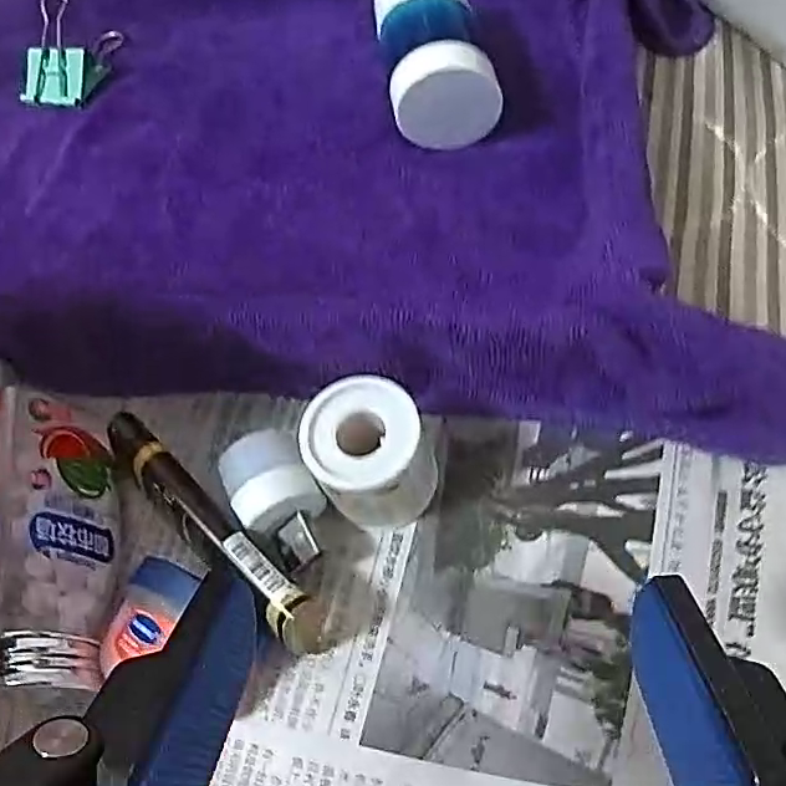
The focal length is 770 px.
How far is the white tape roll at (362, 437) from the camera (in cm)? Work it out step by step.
Real span ≈ 2.7 cm
Edge pixels: (311, 473), (425, 435)
Span in pixels = √((425 − 311)² + (473 − 435)²) = 120 px
Depth = focal length × real span ÷ span in pixels = 770 × 2.7 ÷ 120 = 17.3 cm
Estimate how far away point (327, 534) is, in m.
0.195
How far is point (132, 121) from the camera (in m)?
0.283
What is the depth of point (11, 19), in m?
0.315
